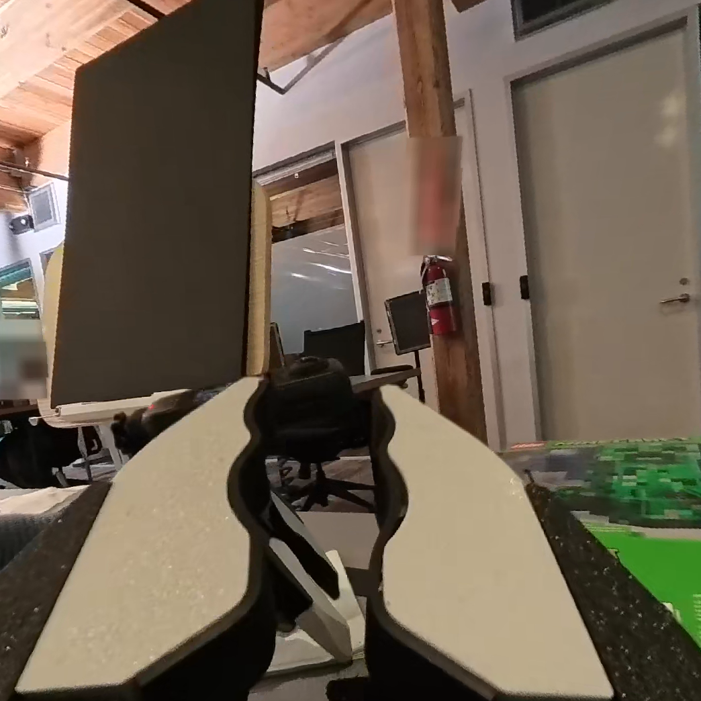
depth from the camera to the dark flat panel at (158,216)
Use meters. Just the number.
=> 0.595
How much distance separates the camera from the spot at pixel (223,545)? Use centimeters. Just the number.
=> 7.7
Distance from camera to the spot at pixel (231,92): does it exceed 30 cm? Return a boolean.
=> True
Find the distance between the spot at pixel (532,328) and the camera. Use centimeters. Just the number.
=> 367.7
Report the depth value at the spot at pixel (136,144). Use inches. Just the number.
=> 25.3
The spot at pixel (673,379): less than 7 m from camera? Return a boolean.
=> True
